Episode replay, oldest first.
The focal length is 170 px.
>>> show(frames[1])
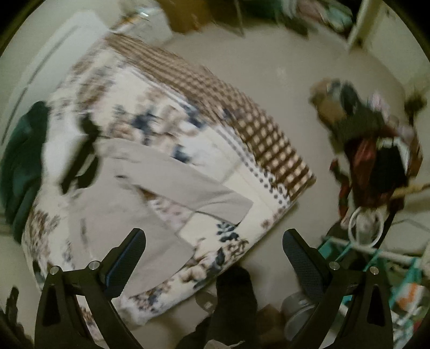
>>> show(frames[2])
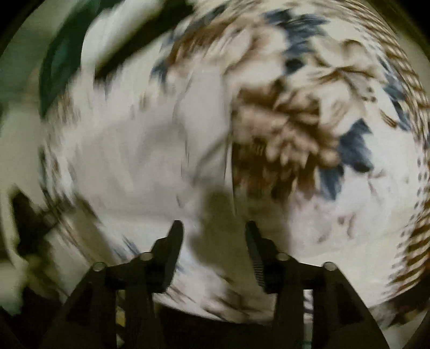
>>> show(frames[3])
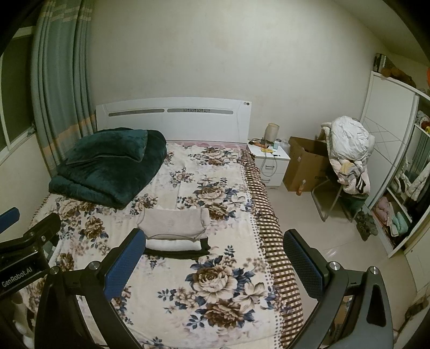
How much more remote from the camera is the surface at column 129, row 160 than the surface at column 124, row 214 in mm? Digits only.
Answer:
207
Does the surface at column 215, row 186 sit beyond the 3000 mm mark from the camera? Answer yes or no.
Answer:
no
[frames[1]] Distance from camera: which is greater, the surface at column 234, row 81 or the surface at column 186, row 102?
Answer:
surface at column 234, row 81
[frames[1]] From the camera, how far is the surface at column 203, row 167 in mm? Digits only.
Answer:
384
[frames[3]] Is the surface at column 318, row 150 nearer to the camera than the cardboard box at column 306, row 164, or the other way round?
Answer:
cardboard box at column 306, row 164
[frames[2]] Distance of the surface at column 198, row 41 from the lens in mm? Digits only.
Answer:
160
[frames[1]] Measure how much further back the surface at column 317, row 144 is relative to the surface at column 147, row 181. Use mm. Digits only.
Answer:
476
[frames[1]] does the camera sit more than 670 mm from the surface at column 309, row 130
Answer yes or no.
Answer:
yes
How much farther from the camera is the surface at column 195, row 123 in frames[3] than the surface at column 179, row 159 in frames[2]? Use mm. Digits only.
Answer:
1533
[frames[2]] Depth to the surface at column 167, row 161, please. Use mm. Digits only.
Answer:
190
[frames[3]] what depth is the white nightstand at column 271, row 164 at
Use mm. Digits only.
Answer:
1725
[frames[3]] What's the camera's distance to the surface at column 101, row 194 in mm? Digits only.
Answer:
884
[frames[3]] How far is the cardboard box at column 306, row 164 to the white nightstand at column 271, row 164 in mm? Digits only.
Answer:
458
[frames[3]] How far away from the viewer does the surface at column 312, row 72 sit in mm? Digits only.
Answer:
1429
